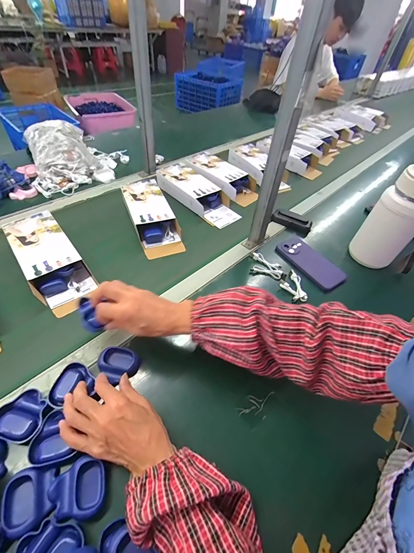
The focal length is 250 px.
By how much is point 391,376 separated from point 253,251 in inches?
16.45

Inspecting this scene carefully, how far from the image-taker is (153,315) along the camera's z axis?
0.365 m

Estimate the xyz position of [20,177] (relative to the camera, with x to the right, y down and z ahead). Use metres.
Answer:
(-0.512, -0.271, 0.695)

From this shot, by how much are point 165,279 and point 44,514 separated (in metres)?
0.378

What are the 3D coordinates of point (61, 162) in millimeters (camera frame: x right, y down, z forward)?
(-411, -324, 718)

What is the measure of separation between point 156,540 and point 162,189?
2.446 feet

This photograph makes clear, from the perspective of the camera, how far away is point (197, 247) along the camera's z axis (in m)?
0.618

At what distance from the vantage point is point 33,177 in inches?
28.99

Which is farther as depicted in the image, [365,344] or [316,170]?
[316,170]

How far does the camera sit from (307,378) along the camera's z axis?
0.348 meters

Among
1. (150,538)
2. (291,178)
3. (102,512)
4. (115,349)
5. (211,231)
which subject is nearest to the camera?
(150,538)

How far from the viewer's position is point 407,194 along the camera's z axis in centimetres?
48.1

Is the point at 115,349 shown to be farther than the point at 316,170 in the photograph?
No

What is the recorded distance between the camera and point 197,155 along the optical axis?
0.841 meters

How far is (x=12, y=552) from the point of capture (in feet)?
0.866

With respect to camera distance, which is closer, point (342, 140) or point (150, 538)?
point (150, 538)

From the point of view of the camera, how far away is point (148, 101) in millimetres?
678

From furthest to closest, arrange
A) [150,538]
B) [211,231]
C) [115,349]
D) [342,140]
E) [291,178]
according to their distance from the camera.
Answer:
1. [342,140]
2. [291,178]
3. [211,231]
4. [115,349]
5. [150,538]

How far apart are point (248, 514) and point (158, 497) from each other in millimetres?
120

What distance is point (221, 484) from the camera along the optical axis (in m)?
0.279

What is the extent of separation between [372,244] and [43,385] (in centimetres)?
68.9

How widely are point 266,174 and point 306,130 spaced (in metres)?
0.771

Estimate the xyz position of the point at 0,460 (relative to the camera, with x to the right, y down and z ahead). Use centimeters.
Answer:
(-25.5, 22.7, 31.4)
